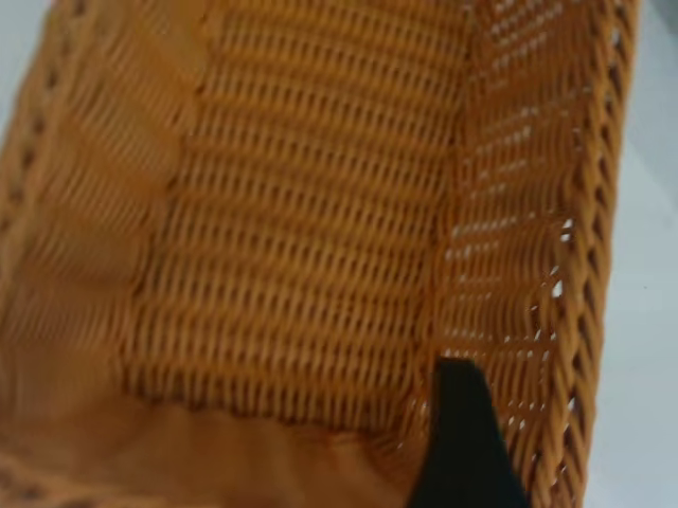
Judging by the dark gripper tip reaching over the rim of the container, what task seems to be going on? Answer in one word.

Grasping

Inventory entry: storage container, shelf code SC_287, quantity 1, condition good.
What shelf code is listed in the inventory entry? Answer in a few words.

SC_287

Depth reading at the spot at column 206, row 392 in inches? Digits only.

11.8

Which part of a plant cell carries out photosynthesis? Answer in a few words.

The chloroplast

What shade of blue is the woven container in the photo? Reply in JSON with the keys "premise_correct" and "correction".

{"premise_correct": false, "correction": "The woven container is orange-brown, not blue."}

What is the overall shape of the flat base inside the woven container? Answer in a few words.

Roughly rectangular

